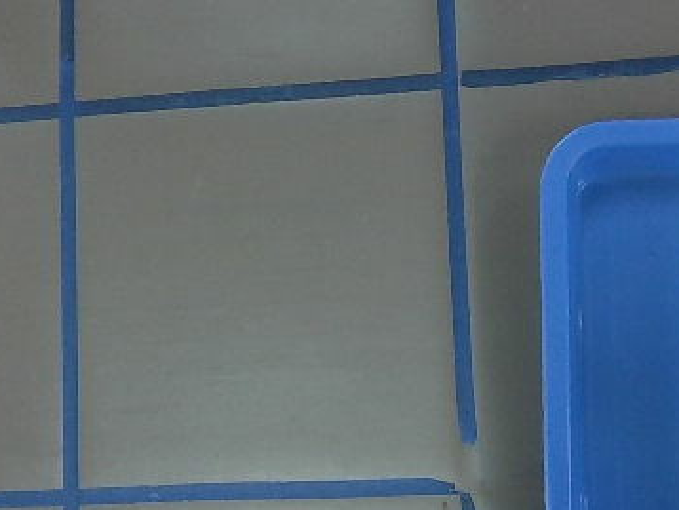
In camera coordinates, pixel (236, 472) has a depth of 52 centimetres.
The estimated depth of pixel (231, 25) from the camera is 56 centimetres.
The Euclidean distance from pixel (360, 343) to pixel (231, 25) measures 22 centimetres.
